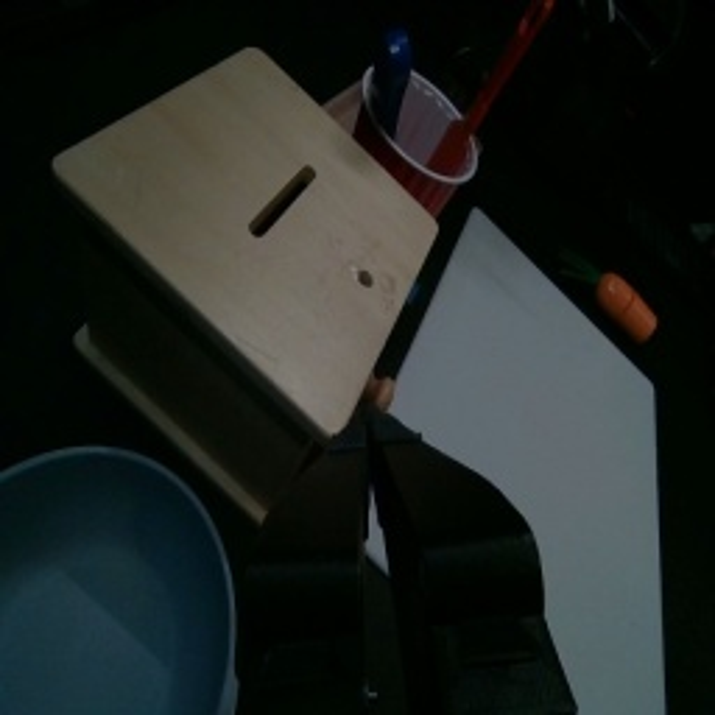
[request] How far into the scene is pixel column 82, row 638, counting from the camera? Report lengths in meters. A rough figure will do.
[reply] About 0.19 m
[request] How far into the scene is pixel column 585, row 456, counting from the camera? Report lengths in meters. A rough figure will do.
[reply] About 0.40 m
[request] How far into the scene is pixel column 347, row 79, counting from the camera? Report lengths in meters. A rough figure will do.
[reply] About 0.49 m
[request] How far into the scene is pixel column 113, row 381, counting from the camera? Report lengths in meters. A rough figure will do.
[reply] About 0.24 m
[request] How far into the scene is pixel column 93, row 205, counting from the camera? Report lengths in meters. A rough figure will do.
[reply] About 0.17 m
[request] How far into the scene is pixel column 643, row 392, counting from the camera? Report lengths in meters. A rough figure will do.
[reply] About 0.49 m
